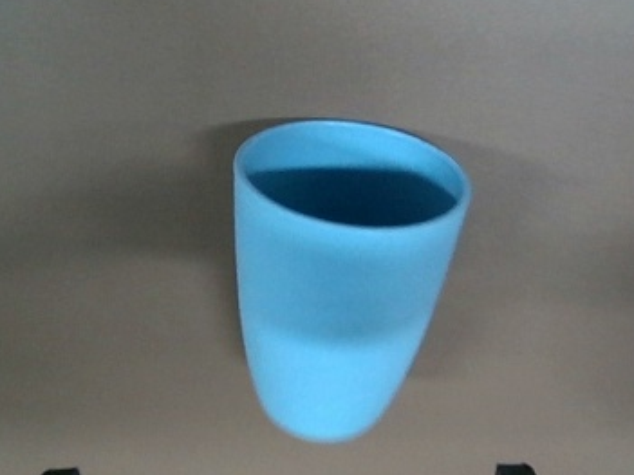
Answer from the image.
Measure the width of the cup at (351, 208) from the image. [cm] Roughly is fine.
Something like 7cm.
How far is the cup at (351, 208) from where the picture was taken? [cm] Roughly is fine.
27cm, roughly.
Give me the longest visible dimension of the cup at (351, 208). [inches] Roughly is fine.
Approximately 5in.
